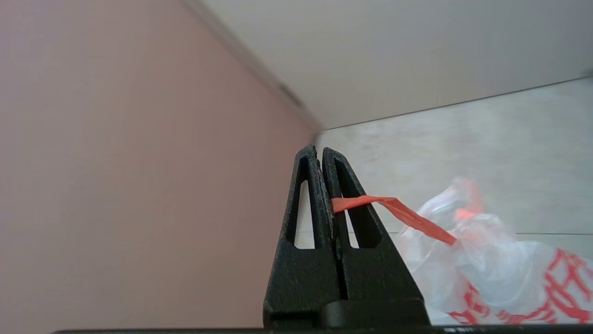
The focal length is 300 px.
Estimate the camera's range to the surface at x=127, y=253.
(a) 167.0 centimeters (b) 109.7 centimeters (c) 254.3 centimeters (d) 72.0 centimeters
d
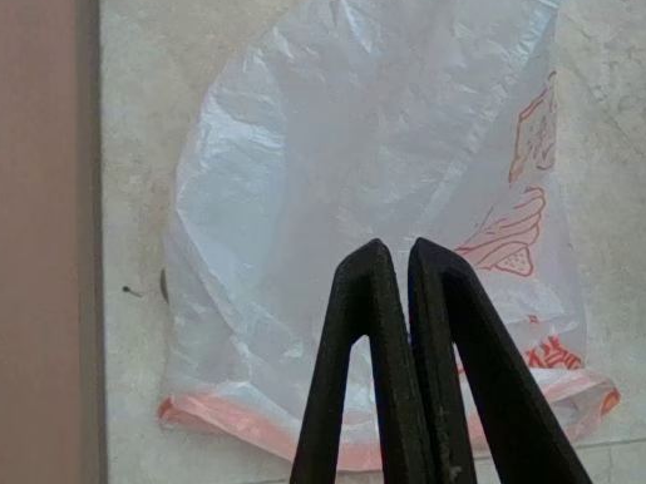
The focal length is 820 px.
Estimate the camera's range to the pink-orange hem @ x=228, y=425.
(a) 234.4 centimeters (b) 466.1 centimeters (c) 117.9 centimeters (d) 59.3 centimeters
d
